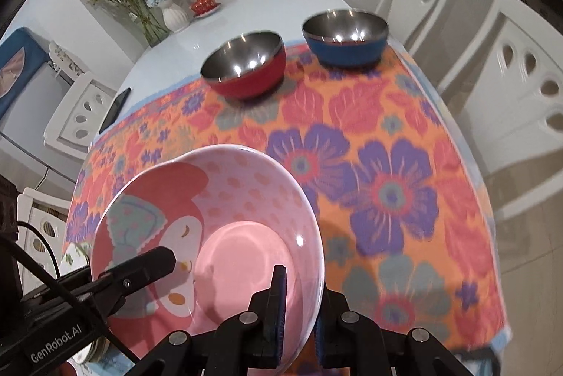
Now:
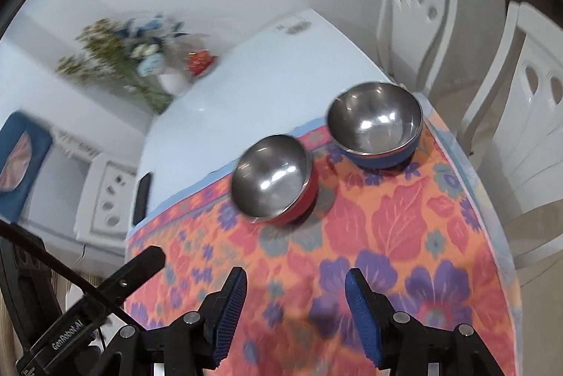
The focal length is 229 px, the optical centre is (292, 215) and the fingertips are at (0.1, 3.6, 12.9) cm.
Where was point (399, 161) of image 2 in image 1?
[362, 62]
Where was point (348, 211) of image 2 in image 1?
[307, 95]
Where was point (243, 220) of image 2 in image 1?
[206, 106]
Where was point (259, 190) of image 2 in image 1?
[229, 70]
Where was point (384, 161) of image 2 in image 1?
[346, 54]
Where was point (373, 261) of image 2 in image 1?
[325, 132]
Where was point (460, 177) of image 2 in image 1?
[423, 89]
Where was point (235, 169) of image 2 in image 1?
[213, 54]
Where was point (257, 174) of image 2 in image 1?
[231, 62]
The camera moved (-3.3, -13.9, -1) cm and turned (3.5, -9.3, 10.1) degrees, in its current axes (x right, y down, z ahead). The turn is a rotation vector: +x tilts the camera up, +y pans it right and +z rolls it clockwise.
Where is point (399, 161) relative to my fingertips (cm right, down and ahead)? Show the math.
Same point in image 1: (362, 62)
Lens distortion: too large to triangulate
Depth ≈ 24.5 cm
Right of the camera ≈ 12.7 cm
Down from the camera ≈ -6.4 cm
Offset = (right, down, depth) − fingertips = (12.7, -6.4, 24.5) − (0.1, 3.6, 12.9) = (12.6, -10.0, 11.6) cm
If I closed now, would that point be between the fingertips? no
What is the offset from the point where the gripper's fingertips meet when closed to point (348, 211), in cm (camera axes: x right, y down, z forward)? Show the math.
Same point in image 1: (307, 95)
Lens distortion: too large to triangulate
Depth ≈ 28.1 cm
Right of the camera = (x − centre x) × depth ÷ focal length = (348 − 292) × 28.1 ÷ 229 = 6.9 cm
Down from the camera = (y − centre y) × depth ÷ focal length = (211 − 215) × 28.1 ÷ 229 = -0.5 cm
Offset = (right, down, depth) − fingertips = (6.9, -0.5, 28.1) − (0.1, 3.6, 12.9) = (6.8, -4.1, 15.2) cm
If I closed now, would that point be between the fingertips? no
